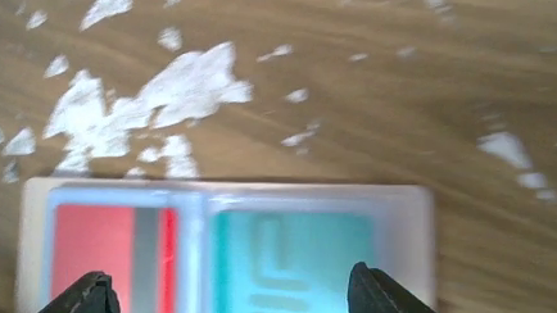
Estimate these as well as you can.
Laying a cloth over one half of the frame, left or right, which half leaves the red credit card @ (122, 241) covered?
=> left
Suppose a sheet of paper hides the photo's left half. Would most of the red credit card @ (122, 241) be hidden?
=> yes
